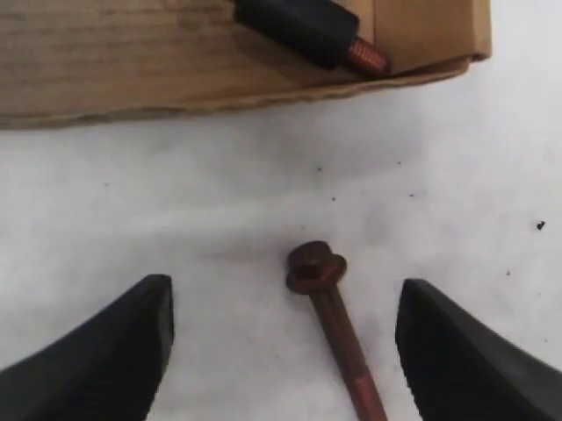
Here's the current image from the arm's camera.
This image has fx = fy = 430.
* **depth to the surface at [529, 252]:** 7.1 inches
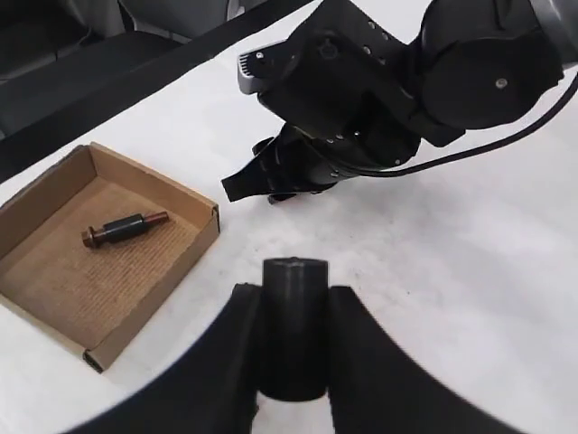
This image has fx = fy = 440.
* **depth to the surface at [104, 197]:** 17.2 inches
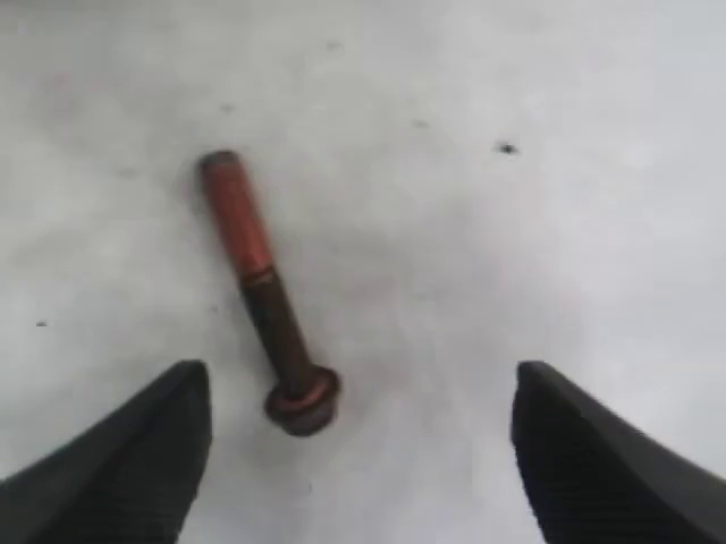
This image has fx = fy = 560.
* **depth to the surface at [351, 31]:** 4.6 inches
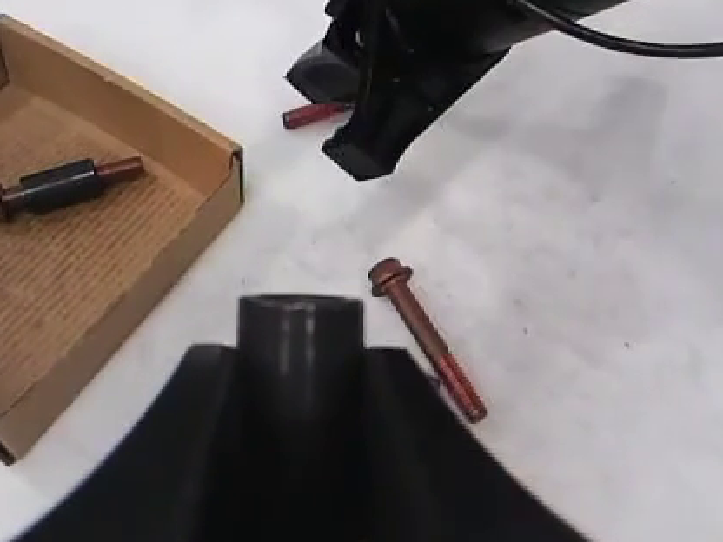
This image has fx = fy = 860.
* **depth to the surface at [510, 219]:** 15.6 inches
